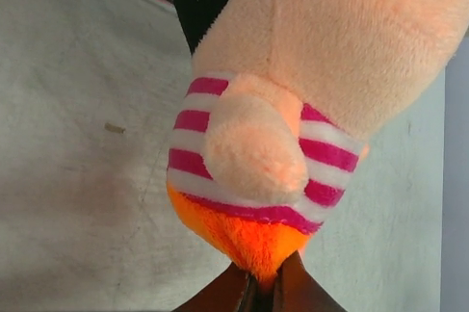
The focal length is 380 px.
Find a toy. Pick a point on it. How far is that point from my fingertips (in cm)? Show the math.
Where the fingertips would meet: at (275, 244), depth ≈ 14.9 cm
Toy: at (316, 52), depth ≈ 9.9 cm
Forward = object depth - fingertip depth = 9.9 - 14.9 = -5.0 cm
Right of the fingertips ≈ 1.2 cm
Down from the fingertips ≈ -5.6 cm
Total distance = √(forward² + right² + down²) = √((-5.0)² + 1.2² + (-5.6)²) = 7.6 cm
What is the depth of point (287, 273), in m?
0.103
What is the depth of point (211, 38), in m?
0.104
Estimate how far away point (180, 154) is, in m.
0.108
